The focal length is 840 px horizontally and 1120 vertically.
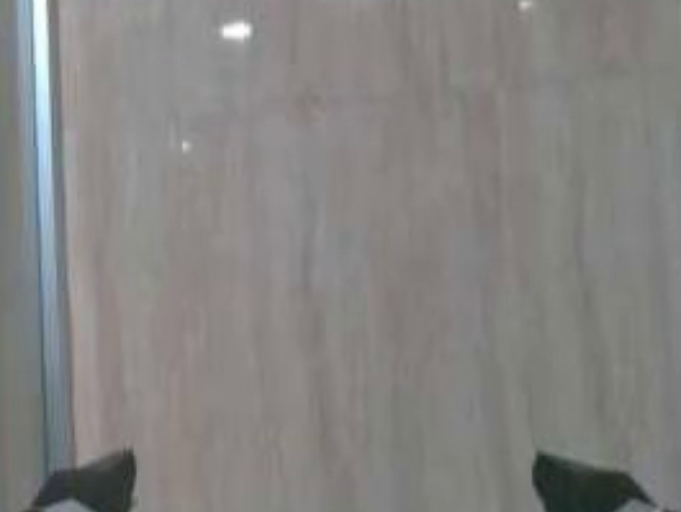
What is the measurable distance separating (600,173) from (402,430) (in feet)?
1.412

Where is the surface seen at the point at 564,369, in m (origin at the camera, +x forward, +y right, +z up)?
(1.295, 0.339, -0.125)

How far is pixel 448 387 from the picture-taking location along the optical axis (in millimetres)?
1279

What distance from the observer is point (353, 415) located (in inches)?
49.74

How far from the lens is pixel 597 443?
129.1 cm

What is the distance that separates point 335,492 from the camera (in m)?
1.252

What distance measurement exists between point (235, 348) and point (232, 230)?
13.4 centimetres

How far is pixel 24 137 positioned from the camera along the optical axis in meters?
1.229

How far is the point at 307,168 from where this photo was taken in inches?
50.55

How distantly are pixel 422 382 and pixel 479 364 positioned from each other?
8.9 cm

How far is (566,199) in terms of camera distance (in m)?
1.315

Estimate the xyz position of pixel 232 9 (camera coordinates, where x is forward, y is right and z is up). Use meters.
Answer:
(1.288, -0.168, 0.291)

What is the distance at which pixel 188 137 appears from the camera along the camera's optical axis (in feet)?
4.170

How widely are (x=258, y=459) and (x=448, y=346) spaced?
1.025 ft

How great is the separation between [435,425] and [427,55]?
0.427m

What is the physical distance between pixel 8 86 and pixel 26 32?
0.072m

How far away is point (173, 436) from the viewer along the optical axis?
1239 millimetres

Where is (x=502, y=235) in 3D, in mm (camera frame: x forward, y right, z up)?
(1303, 249, 27)
